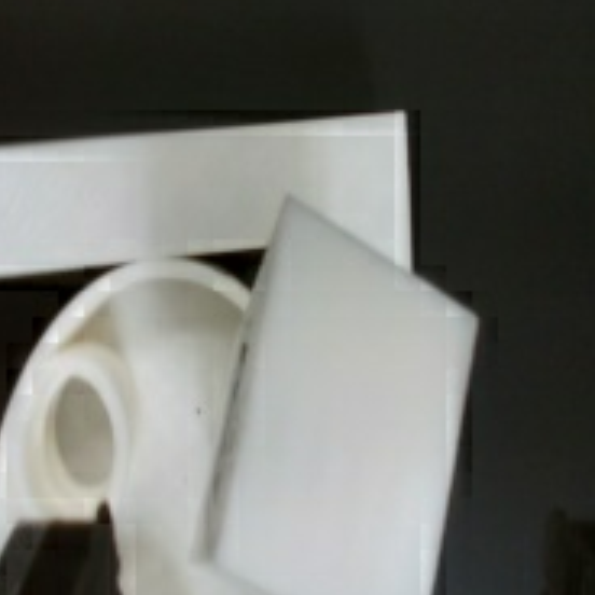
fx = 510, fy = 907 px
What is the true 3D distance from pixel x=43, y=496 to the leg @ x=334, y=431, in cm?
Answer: 11.0 cm
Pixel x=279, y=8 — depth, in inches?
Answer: 6.9 in
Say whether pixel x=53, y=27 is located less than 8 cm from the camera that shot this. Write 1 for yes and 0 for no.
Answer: 0
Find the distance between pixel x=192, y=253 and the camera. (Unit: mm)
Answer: 148 mm
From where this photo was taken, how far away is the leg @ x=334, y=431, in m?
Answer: 0.081 m
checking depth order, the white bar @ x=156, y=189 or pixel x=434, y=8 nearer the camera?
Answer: The white bar @ x=156, y=189
